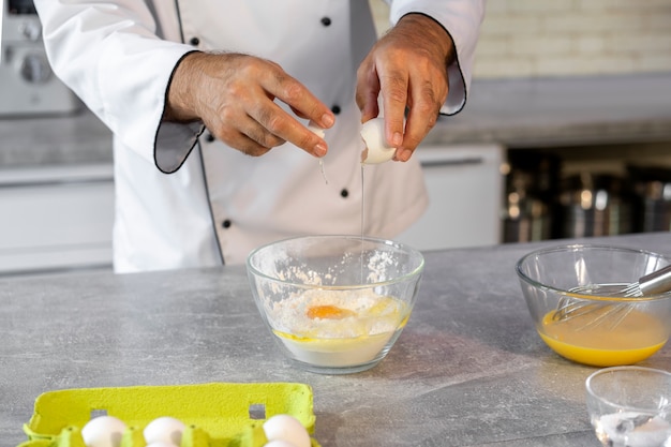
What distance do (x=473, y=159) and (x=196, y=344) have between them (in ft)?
4.81

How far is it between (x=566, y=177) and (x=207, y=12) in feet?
5.33

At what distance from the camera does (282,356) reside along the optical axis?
107 centimetres

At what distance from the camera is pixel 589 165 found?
9.57ft

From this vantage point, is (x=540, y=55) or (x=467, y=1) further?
(x=540, y=55)

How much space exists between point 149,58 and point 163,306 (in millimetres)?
353

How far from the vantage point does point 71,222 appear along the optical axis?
227 cm

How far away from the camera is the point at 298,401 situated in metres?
0.89

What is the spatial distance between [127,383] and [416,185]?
97cm

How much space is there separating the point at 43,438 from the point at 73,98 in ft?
6.31

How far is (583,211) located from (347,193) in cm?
121

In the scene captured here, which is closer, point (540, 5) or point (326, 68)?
point (326, 68)

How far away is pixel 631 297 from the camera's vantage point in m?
1.01

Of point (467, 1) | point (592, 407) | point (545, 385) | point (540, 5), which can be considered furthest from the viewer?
point (540, 5)

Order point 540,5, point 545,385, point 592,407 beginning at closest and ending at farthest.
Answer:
point 592,407 < point 545,385 < point 540,5

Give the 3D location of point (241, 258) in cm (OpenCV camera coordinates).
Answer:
(-17, 7, 159)

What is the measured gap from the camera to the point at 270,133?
1087 millimetres

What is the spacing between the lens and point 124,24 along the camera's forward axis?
1328mm

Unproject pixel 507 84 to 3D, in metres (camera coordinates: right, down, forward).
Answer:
(0.60, -0.48, 2.98)

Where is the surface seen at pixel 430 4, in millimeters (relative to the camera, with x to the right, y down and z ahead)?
(150, -346, 1357)

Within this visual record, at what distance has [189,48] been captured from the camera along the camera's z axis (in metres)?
1.20

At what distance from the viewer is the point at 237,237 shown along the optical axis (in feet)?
5.22

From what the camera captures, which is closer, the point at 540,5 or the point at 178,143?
the point at 178,143
